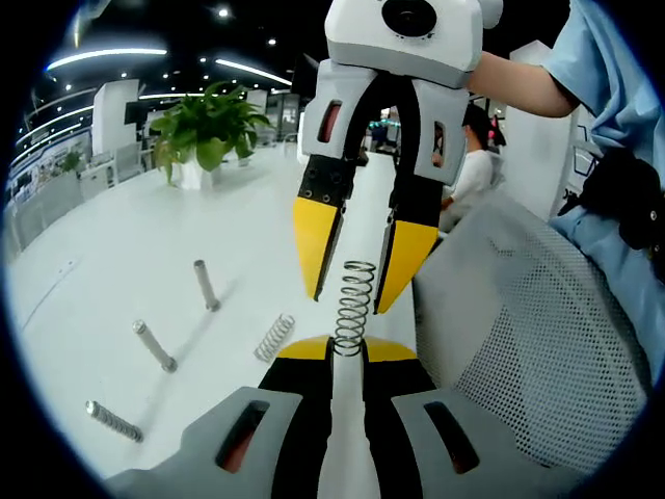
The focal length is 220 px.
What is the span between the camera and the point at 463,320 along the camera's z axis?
0.184m

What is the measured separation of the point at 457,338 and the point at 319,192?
18.7 cm

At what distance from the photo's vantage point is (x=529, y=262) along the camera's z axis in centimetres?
14.5

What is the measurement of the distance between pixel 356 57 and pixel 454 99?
0.056 meters

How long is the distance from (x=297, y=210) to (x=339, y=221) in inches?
0.79

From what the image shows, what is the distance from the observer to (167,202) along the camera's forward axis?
429 mm

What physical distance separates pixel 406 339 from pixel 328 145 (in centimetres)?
19.0

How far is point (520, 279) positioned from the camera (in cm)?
14.9

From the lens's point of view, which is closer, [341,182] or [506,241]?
[341,182]

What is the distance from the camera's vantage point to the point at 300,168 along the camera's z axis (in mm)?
801

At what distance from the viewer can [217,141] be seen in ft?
1.449

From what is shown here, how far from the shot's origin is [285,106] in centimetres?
496.6

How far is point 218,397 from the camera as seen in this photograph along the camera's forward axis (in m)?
0.121

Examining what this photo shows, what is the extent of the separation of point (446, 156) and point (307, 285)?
0.303 feet

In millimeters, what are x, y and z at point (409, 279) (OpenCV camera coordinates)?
(31, 17, 96)

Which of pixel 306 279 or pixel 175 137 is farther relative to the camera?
pixel 175 137

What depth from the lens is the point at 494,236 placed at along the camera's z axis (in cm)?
19.2

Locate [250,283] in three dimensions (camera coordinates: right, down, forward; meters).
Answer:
(-0.108, 0.049, 0.245)

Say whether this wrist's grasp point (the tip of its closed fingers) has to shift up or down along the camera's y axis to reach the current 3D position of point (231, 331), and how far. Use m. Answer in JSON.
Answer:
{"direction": "down", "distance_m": 0.027}

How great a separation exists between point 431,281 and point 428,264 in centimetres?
3.1

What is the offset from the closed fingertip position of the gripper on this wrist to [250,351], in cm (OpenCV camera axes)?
(-8.4, 3.9, 5.1)

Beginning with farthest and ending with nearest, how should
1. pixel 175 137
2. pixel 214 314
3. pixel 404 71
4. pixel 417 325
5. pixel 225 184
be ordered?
pixel 225 184 > pixel 175 137 > pixel 417 325 > pixel 214 314 > pixel 404 71

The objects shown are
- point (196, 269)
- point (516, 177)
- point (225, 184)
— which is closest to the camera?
point (196, 269)

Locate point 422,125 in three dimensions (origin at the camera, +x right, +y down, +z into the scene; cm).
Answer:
(4.0, -5.8, 9.2)

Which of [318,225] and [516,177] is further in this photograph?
[516,177]

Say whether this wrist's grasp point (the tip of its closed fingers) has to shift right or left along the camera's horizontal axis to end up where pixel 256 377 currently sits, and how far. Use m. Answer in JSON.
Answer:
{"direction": "left", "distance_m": 0.074}

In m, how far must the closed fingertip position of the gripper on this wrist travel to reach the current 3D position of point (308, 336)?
0.090
